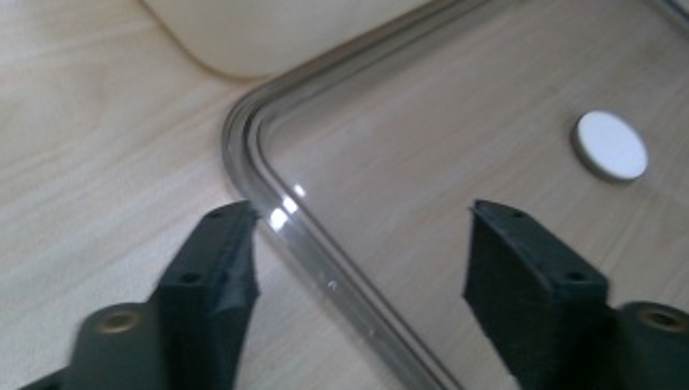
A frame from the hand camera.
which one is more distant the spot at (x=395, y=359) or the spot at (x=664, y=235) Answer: the spot at (x=664, y=235)
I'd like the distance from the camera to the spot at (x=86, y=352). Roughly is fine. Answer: 2 in
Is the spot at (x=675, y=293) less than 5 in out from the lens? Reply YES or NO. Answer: NO
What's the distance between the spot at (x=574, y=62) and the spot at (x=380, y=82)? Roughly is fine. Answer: 5 in
